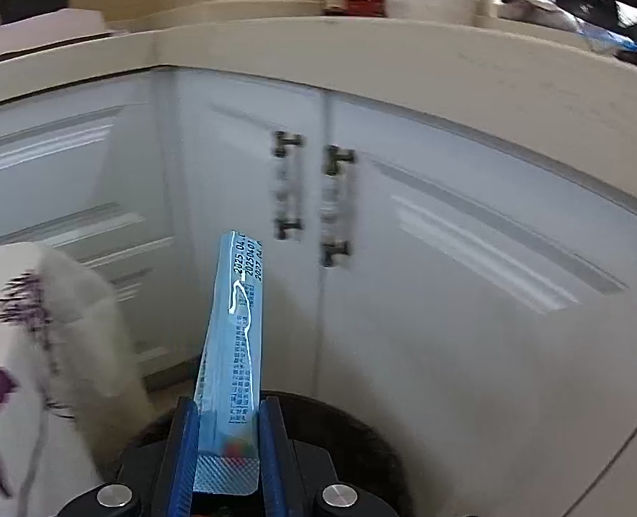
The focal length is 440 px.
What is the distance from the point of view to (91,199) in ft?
2.21

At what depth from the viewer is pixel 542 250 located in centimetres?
26.3

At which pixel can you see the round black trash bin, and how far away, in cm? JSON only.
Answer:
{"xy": [372, 450], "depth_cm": 40.3}

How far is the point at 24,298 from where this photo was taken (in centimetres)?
28.6

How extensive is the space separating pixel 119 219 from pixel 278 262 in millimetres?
344

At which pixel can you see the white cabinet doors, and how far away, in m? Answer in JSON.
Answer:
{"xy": [480, 284], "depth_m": 0.313}

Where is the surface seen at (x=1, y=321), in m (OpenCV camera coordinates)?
(-0.225, 0.042, 0.257)

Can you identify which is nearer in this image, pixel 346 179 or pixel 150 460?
pixel 150 460

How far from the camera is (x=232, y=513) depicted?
446mm

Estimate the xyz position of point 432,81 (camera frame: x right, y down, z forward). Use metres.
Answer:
(0.075, -0.111, 0.258)

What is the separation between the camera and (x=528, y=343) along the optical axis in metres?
0.29

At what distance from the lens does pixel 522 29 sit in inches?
26.87

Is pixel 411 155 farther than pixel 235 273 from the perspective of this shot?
Yes

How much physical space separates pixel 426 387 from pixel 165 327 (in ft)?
2.13

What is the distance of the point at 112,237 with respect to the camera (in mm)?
728

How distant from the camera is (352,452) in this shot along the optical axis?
42.1cm

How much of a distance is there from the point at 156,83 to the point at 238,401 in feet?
2.22

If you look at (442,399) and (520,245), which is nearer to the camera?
(520,245)

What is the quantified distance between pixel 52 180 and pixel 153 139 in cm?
18.6
